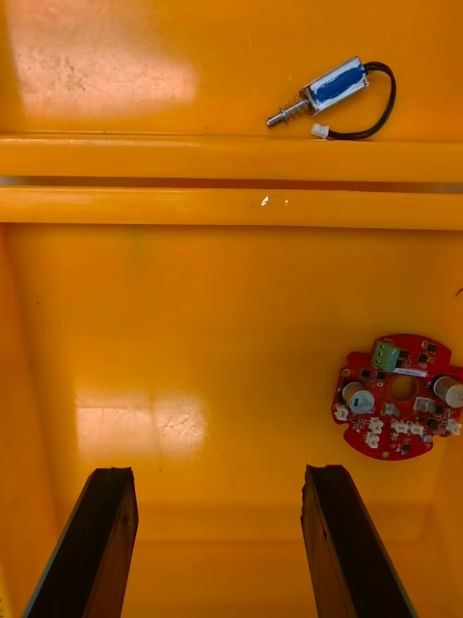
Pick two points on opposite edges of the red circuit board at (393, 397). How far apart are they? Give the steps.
True size ~ 7.2 cm
Edge pixels: (334, 397), (439, 397)
Apparent size = 439 - 334 = 105 px
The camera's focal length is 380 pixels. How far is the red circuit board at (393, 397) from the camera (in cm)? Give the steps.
Distance = focal length * true size / apparent size = 380 * 7.2 / 105 = 26.1 cm
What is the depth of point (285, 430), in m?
0.273
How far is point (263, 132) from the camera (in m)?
0.207
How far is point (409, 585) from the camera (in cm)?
29.0
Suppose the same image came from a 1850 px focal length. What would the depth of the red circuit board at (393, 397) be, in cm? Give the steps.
Distance = focal length * true size / apparent size = 1850 * 7.2 / 105 = 126.9 cm
